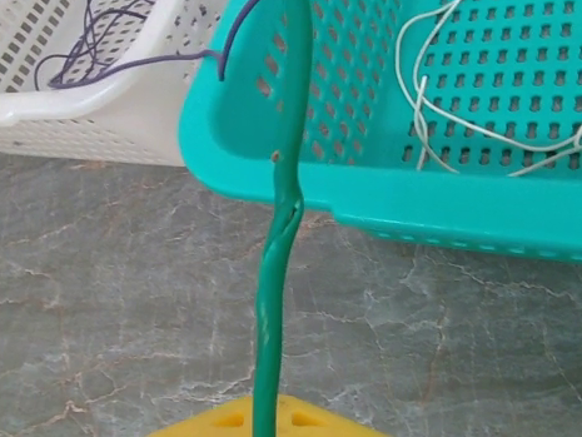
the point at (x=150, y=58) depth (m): 0.187
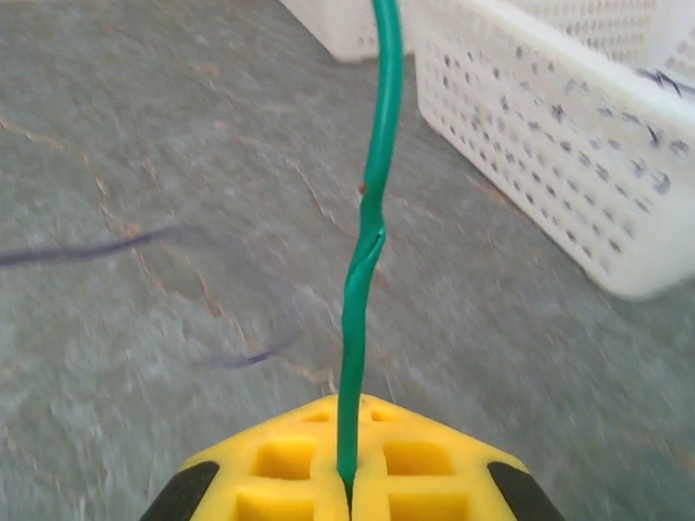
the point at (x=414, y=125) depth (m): 0.310
